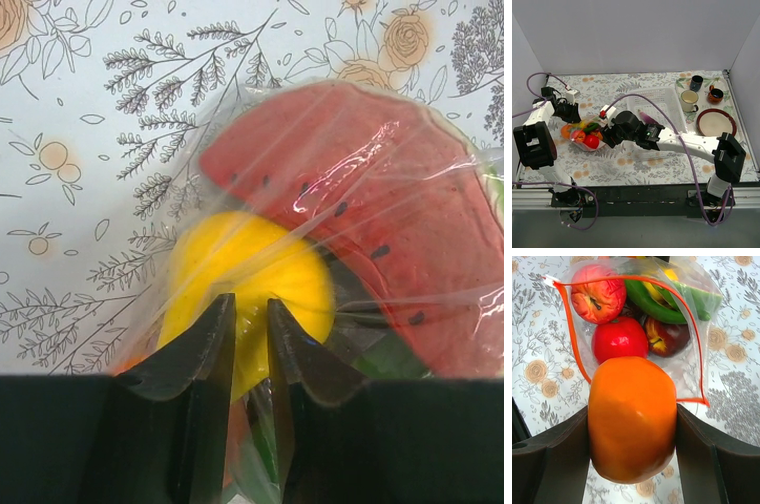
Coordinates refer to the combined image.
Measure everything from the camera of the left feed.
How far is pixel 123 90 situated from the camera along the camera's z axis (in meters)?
0.189

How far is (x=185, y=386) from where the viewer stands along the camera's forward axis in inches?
2.70

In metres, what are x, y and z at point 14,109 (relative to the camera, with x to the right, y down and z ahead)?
(-0.104, -0.062, 0.179)

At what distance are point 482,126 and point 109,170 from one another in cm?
21.4

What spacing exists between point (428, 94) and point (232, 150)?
13.0cm

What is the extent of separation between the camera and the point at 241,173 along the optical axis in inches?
6.62

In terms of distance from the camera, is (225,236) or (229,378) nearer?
(229,378)

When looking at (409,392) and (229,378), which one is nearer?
(409,392)

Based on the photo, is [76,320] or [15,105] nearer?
[15,105]

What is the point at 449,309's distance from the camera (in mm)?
133

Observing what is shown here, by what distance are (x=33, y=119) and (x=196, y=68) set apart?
7.7 centimetres

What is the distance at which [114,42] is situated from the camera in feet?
0.604

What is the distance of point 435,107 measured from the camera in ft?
0.765

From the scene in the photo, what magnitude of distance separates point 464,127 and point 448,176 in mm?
127

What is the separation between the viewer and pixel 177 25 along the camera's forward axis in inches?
7.47

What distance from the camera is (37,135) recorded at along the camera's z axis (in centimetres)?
18.3

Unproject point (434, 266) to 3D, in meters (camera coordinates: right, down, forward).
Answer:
(0.061, 0.005, 0.136)
